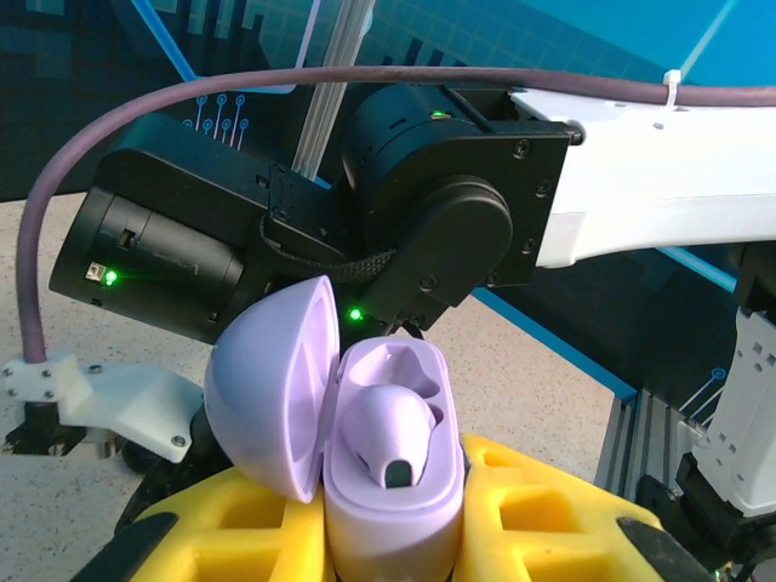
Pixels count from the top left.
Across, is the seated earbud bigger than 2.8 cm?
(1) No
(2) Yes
(1)
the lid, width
1.9 cm
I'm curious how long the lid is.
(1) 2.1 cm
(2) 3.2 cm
(2)
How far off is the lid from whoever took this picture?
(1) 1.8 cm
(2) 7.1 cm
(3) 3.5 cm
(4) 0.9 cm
(2)
